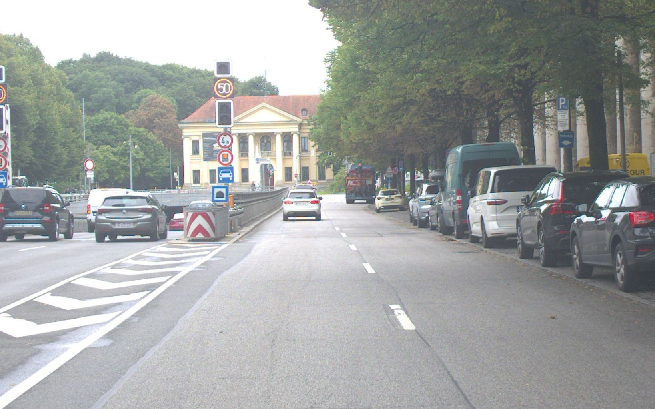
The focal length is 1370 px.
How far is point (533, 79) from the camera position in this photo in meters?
43.6

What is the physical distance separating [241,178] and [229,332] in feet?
113

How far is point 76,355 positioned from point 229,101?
36.6 m

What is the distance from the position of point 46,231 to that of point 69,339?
26.5m

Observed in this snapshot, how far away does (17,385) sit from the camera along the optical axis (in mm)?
10519

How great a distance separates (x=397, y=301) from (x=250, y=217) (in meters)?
29.5

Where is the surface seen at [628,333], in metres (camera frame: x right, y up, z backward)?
(3.07, -1.31, -13.98)

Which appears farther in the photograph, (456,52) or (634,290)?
(456,52)

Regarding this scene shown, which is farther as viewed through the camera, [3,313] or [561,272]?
[561,272]

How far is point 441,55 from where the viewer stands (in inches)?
1342

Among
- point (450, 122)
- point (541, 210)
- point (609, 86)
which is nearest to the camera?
point (541, 210)

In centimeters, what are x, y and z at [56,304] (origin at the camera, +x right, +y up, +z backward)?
(-354, -129, -1791)

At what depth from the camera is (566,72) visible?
34.5m

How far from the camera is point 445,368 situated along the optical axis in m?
11.3

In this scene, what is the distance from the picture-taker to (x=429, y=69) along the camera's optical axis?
1237 inches

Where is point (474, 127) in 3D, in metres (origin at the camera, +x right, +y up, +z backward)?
(6.85, 3.58, -64.01)

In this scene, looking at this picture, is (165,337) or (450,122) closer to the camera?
(165,337)

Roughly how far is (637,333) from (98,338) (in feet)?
17.8

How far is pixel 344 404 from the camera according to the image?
378 inches

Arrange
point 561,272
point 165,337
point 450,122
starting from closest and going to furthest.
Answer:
1. point 165,337
2. point 561,272
3. point 450,122

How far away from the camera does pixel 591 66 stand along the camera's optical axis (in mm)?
29708

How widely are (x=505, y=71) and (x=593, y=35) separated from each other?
36.3 feet

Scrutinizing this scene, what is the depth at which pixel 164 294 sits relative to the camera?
62.7 feet
